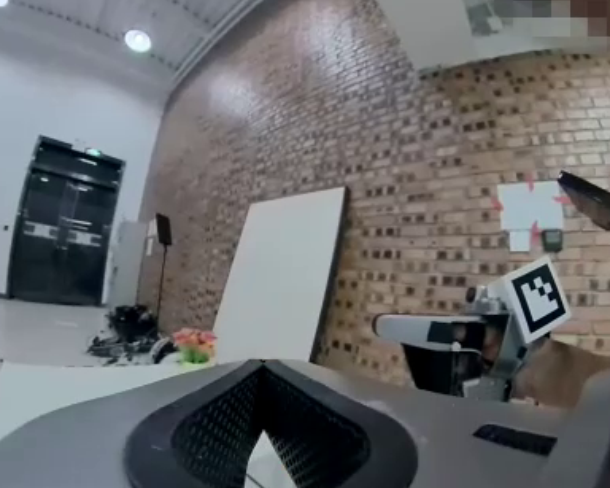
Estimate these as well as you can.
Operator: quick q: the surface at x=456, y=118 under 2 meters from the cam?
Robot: yep
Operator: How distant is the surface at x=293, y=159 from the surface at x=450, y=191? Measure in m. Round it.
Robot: 1.2
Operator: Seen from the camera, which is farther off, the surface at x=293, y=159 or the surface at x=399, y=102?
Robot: surface at x=293, y=159
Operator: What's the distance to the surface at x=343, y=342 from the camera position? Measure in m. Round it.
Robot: 1.4
